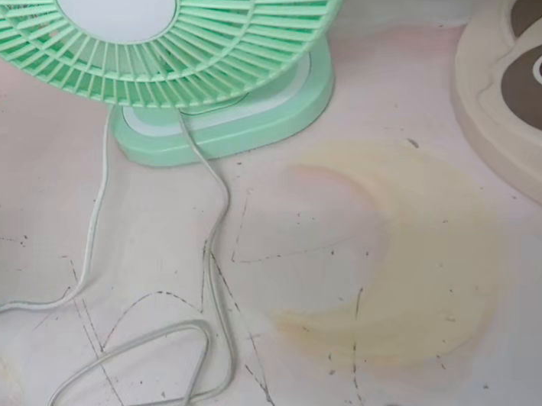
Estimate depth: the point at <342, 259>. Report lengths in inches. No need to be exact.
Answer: 14 in
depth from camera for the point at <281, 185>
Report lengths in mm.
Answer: 391 mm
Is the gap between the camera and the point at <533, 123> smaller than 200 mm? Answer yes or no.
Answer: no
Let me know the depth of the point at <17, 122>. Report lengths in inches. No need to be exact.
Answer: 19 in
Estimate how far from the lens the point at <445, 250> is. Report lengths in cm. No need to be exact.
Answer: 35 cm
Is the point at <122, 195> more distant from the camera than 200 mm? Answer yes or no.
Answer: yes
